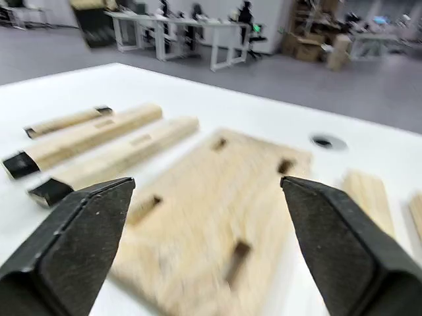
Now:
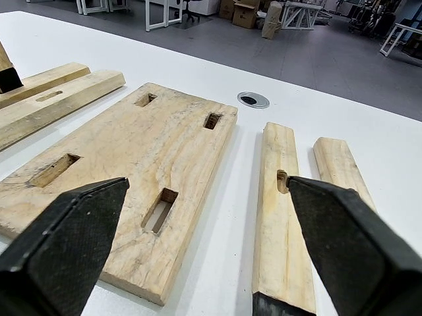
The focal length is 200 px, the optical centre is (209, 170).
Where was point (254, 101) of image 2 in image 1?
[329, 144]
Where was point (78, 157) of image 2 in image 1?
[162, 200]
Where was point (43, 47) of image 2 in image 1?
[137, 96]
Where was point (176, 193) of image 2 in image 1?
[251, 246]
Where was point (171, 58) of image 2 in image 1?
[239, 101]
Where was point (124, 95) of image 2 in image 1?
[199, 139]
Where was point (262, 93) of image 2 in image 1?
[337, 134]
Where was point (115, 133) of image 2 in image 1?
[193, 177]
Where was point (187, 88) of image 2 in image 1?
[255, 130]
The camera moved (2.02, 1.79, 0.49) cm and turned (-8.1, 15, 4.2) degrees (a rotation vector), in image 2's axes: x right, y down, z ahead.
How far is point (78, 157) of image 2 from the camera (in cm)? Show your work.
In image 1: (162, 200)
Lens distortion: small
Corrected for the turn = (162, 200) rotated by (8.1, -15, -4.2) degrees = (104, 179)
Shift in x = 104 - 78 = 26 px
Pixels from centre = 104 - 209 = -105 px
Depth = (focal length * move right - pixels from centre * move ahead) / shift = (200 * 2.02 - (-105) * 0.49) / 26 = (404 - (-51.45)) / 26 = 455.45 / 26 = 17.5 cm
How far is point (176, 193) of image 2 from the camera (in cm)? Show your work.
In image 1: (251, 246)
Lens distortion: small
Corrected for the turn = (251, 246) rotated by (8.1, -15, -4.2) degrees = (201, 213)
Shift in x = 201 - 176 = 25 px
Pixels from centre = 201 - 209 = -8 px
Depth = (focal length * move right - pixels from centre * move ahead) / shift = (200 * 2.02 - (-8) * 0.49) / 25 = (404 - (-3.92)) / 25 = 407.92 / 25 = 16.3 cm
